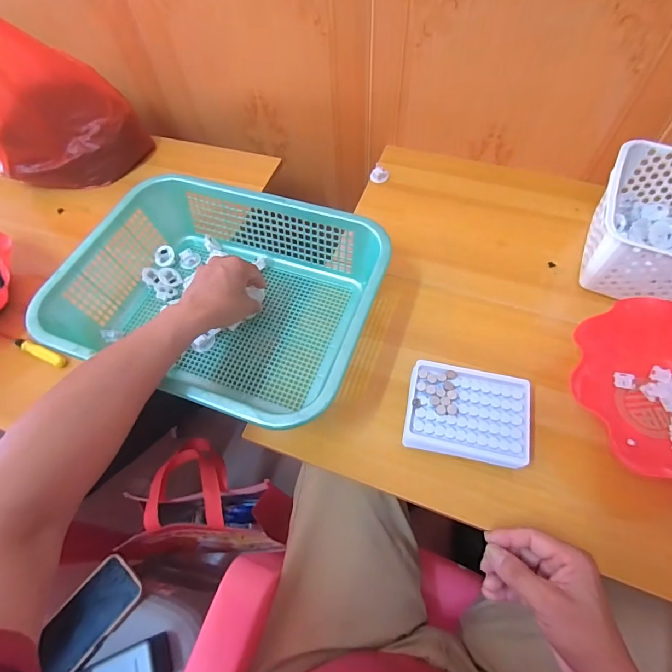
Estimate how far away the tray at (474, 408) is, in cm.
45.3
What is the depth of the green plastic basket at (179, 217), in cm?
51.5
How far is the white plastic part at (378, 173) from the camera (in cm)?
69.1
